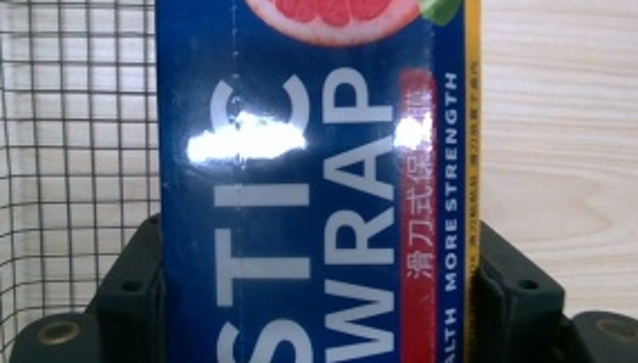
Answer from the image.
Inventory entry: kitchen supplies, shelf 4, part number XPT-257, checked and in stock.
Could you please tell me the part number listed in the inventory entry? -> The part number listed is XPT-257.
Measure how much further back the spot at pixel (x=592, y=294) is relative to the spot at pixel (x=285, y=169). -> 21.7 cm.
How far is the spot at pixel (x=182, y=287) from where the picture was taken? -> 7.3 cm.
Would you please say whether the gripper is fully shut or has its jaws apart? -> Open, with jaws apart
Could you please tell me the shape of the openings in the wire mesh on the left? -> Roughly square
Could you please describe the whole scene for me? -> A blue box with large white lettering, a red strip with Chinese characters and a picture of a cut citrus fruit stands out in the middle, with dark gripper parts on either side of its lower end. To the left is a wire mesh basket or rack, and to the right is a pale wood-grain surface. Bright glare reflects off the box.
